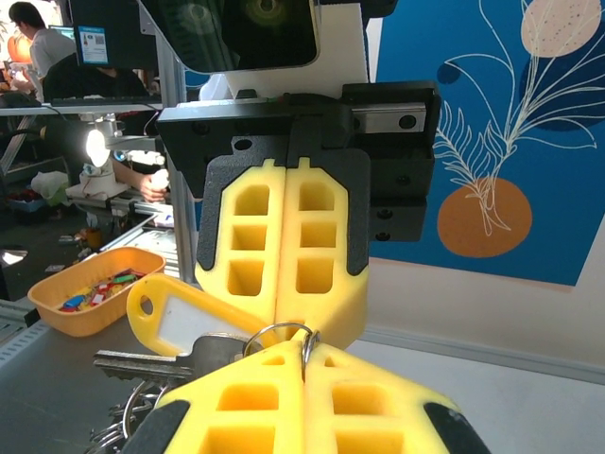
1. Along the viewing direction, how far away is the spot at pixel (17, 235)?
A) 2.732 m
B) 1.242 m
A
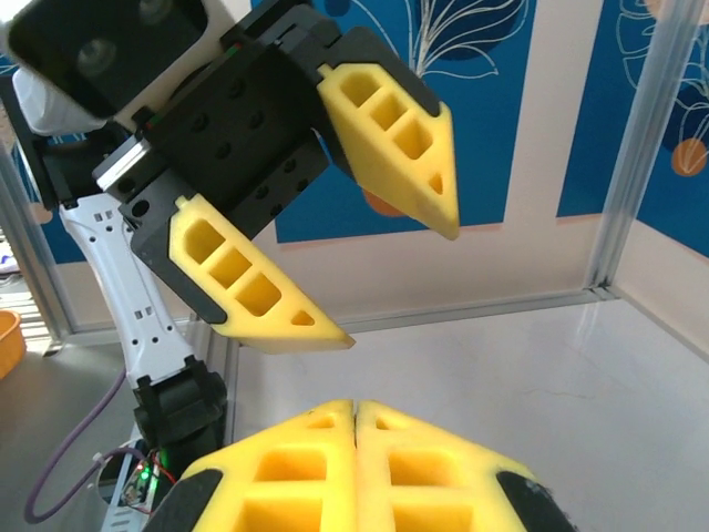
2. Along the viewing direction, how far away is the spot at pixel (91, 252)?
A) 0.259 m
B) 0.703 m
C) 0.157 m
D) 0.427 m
D
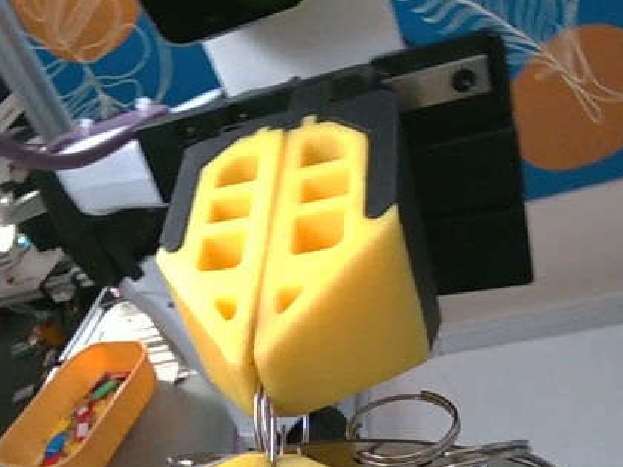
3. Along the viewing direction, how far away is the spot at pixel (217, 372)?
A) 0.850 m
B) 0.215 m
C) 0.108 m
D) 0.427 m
C
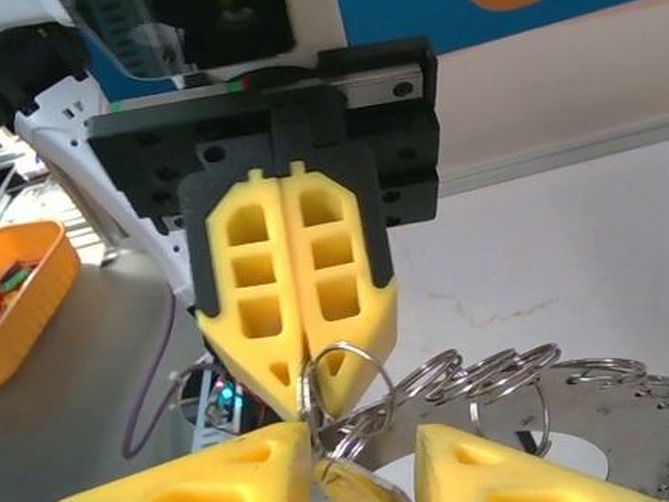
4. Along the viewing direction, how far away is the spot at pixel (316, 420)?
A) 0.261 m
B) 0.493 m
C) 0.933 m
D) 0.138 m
D
